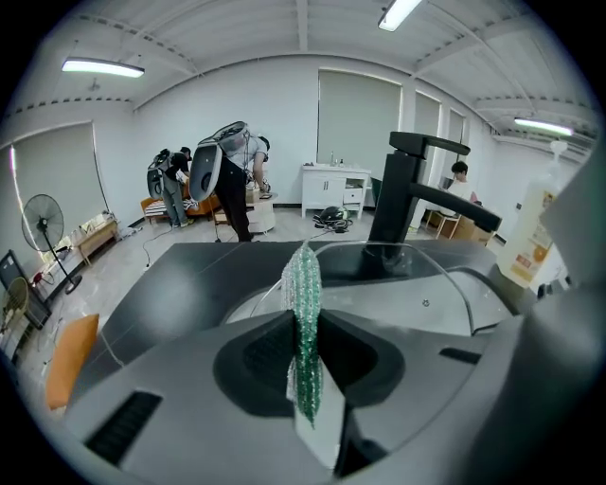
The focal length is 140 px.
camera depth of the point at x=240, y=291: 0.16 m
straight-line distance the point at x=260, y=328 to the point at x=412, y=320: 0.18 m
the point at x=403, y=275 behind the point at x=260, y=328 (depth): 0.11 m
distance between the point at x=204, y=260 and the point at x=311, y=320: 0.20 m
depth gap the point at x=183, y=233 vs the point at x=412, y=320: 1.60 m
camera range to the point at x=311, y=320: 0.09 m
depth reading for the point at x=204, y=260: 0.20 m
